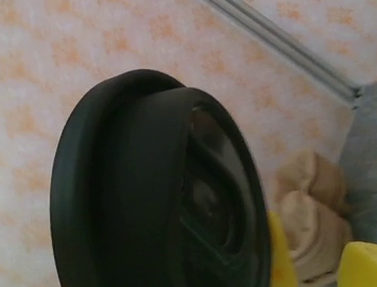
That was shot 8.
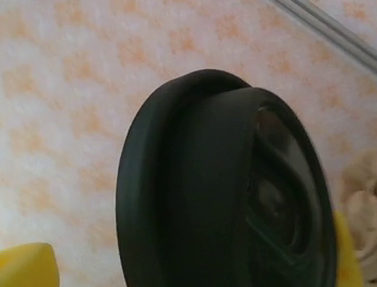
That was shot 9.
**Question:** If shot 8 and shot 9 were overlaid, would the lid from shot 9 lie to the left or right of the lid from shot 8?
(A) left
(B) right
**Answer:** (B) right

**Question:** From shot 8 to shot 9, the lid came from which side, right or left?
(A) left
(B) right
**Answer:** (A) left

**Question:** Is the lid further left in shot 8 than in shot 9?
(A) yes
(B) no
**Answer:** (A) yes

